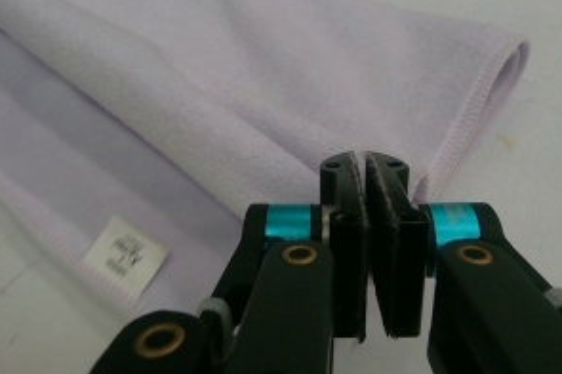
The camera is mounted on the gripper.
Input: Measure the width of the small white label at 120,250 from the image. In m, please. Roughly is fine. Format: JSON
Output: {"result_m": 0.02}
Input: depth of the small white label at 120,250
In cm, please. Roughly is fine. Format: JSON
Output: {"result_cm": 16}
